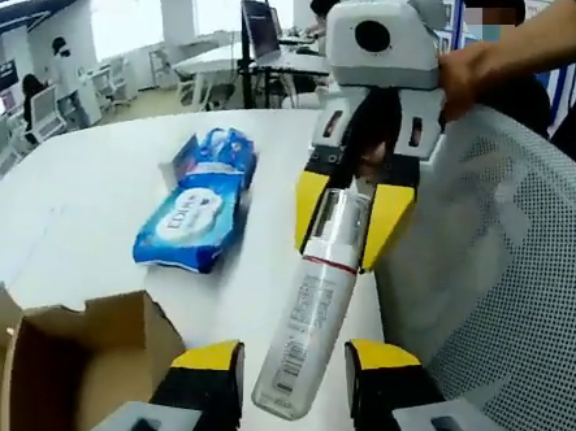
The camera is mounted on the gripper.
Pushing a blind up over this picture from the bottom, which disappears first: the white bottle at (301,351) or the blue wipes pack at (187,234)?
=> the white bottle
If the image were rotated 90 degrees counterclockwise, would the blue wipes pack at (187,234) be below or above the white bottle at (301,351)?
=> below
Does the white bottle at (301,351) miss out on being the less distant of it and the blue wipes pack at (187,234) from the lens?
=> no
When the blue wipes pack at (187,234) is spotted after the white bottle at (301,351) during a straight side-to-side glance across the photo, toward which side, right or left, is the glance moving?
=> left
